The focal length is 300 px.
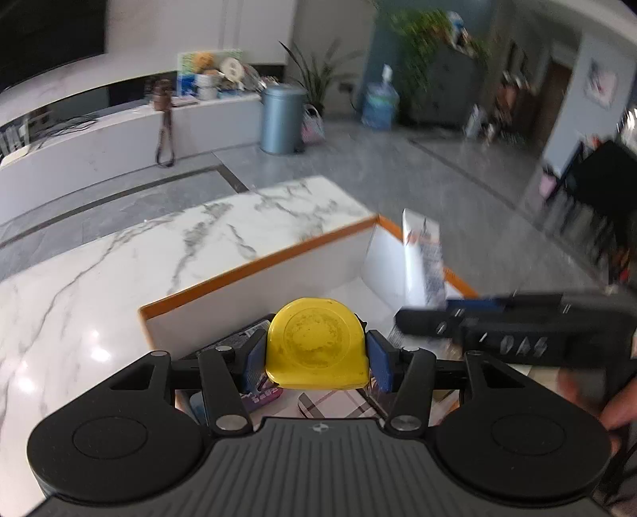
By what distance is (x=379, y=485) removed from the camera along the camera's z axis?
0.138 feet

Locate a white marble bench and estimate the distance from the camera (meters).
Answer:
[120,271], 0.377 meters

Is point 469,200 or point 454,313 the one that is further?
point 469,200

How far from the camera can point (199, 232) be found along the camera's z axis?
46.5cm

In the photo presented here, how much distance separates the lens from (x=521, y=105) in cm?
344.6

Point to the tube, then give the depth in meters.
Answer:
(424, 255), 0.188 meters

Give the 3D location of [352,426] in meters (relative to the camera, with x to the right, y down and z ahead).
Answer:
(0.007, 0.034, 0.056)

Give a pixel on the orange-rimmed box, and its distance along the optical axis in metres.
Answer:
(255, 267), 0.277 metres

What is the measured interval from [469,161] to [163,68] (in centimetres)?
244.2

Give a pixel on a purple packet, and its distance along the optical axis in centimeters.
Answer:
[267,396], 27.9 centimeters

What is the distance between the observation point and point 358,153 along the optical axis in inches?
73.20

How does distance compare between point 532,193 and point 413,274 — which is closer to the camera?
point 413,274

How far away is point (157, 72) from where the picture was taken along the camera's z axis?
48.95 inches

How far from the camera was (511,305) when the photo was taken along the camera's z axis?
0.561 feet

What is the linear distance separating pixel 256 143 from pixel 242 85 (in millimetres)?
395

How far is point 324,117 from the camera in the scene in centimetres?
223.3

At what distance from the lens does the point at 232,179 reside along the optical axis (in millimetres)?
1387

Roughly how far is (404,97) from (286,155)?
5.002ft

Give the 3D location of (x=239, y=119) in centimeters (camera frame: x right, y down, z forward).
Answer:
(-47.4, -86.7, 156.0)

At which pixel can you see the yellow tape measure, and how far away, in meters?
[317, 345], 0.132 meters

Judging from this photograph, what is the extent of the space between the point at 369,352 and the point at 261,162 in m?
1.603

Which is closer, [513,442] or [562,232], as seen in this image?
[513,442]
